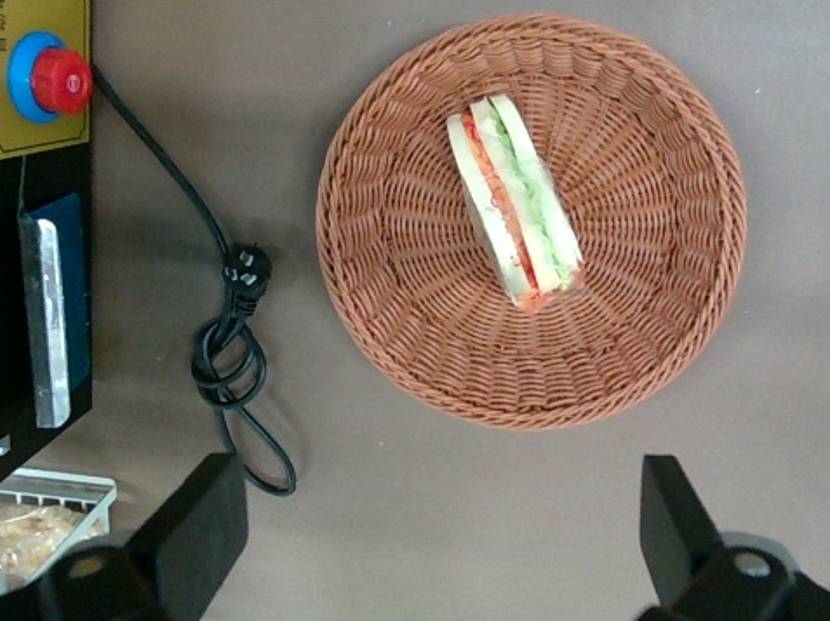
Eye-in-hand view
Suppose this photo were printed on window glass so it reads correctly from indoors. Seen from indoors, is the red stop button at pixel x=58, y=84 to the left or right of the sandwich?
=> left
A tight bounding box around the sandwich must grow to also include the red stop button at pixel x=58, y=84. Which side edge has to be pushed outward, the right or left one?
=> left
